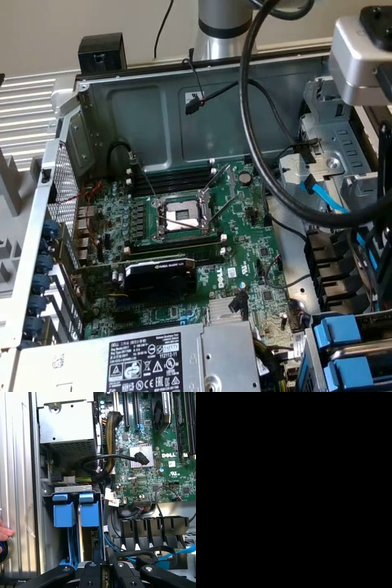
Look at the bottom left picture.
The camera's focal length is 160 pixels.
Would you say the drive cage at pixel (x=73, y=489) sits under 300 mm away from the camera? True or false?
True
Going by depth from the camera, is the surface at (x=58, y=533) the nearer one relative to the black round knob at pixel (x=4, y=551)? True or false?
True
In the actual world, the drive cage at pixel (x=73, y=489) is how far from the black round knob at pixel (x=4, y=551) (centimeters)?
About 24.8 cm apart.
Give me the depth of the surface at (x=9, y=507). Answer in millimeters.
Its depth is about 353 mm.
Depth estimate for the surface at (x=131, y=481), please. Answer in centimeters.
Maybe 32.4 cm.
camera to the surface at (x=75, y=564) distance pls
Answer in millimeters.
209 mm, roughly.
